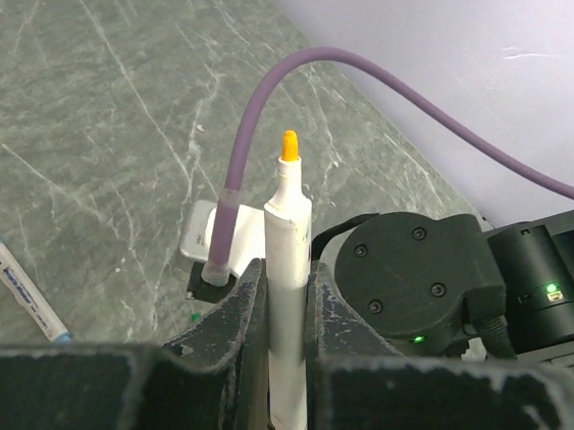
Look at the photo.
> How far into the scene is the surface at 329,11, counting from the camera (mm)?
788 mm.
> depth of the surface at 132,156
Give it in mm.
The surface at 132,156 sits about 455 mm away.
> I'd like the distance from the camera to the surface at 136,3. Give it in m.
0.589 m from the camera.
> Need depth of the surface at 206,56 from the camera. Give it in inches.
About 23.7 in.
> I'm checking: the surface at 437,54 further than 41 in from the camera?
no
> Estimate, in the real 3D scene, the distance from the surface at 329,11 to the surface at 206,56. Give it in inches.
~11.9 in
